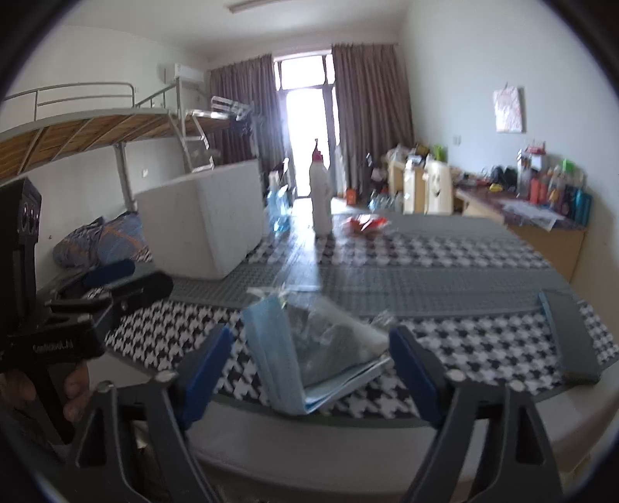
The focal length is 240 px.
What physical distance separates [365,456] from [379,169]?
11.178 ft

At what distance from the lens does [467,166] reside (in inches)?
63.80

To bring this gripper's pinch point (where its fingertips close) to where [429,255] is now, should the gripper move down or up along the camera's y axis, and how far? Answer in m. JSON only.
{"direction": "up", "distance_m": 0.049}

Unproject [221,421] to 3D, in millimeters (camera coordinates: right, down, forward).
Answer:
(-70, 126, 149)

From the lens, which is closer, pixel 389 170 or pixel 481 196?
pixel 481 196

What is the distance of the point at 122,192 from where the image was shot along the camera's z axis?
1952mm

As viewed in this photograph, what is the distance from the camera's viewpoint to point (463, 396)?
56 mm

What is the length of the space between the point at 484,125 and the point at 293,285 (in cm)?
190.3

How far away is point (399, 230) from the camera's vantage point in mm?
471

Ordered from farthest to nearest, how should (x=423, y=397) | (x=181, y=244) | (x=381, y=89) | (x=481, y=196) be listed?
(x=381, y=89) > (x=481, y=196) > (x=181, y=244) > (x=423, y=397)

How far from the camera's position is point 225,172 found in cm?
32.9

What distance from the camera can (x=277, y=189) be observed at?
0.493 metres

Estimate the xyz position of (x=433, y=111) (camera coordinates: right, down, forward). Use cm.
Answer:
(146.7, -181.5, 211.3)

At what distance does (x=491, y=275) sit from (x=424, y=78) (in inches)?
125.50

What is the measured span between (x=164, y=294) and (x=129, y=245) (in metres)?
1.391

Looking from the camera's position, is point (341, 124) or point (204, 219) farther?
point (341, 124)

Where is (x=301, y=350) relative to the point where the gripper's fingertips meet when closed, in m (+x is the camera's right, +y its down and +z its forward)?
(-0.008, 0.032, 0.050)

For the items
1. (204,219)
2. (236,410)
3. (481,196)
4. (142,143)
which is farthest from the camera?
(142,143)

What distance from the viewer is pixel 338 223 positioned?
1.753ft

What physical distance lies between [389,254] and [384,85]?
386.6 centimetres

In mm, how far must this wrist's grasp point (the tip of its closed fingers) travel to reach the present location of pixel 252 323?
58

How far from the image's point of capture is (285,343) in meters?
0.150

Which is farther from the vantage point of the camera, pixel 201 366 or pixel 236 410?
pixel 236 410

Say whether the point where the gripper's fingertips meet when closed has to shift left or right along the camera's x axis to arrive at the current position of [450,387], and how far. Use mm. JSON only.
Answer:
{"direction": "right", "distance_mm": 48}

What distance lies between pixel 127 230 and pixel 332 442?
61.10 inches

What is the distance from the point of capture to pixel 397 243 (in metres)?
0.411

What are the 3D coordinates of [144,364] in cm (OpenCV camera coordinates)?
(-18.3, 11.2, 19.9)
